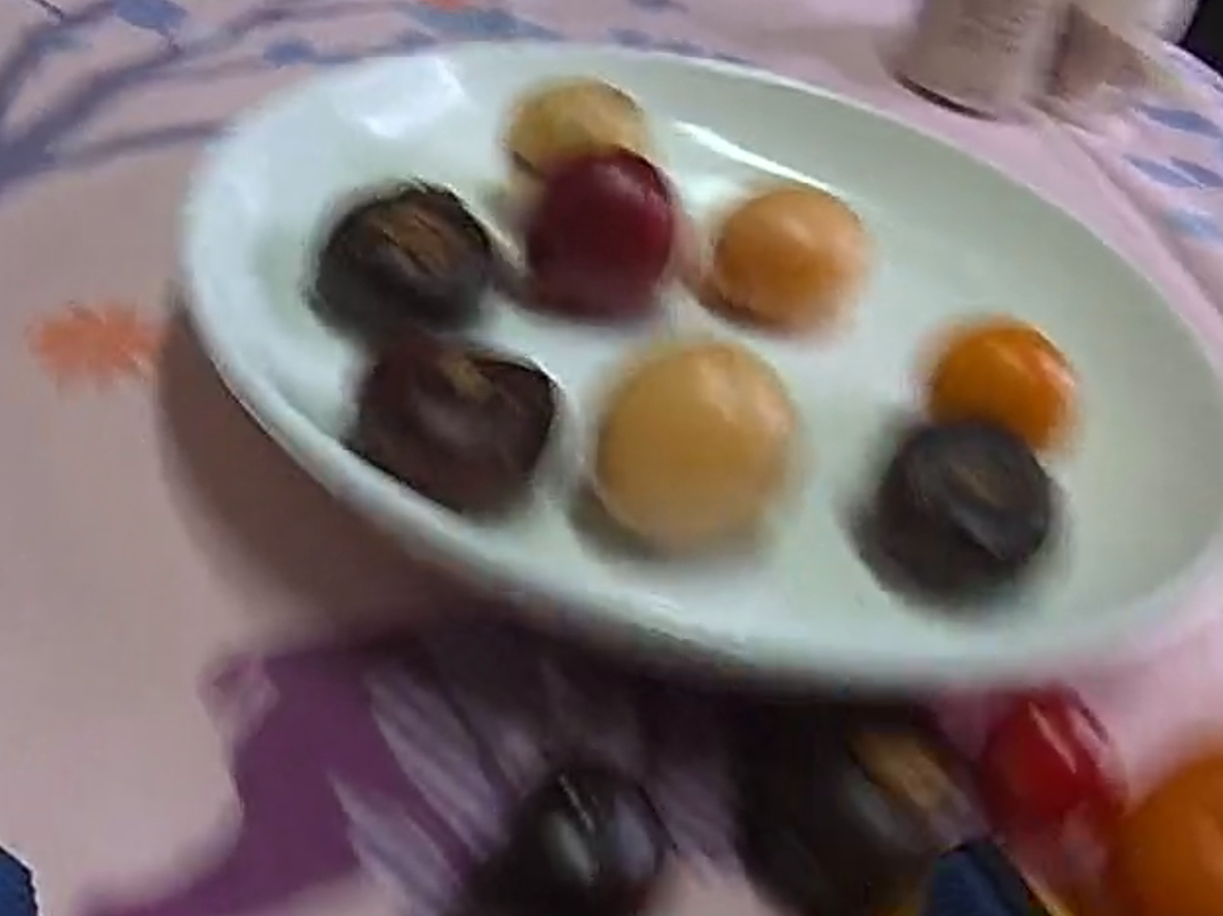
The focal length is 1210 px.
To grasp the tan speckled fruit at [695, 441], the gripper must open about 3.6 cm.
The white plate at [1155, 476] and the tan speckled fruit at [695, 441] are 13.1 cm apart.
The width across the red fruit at [608, 211] works out to 3.6 cm.
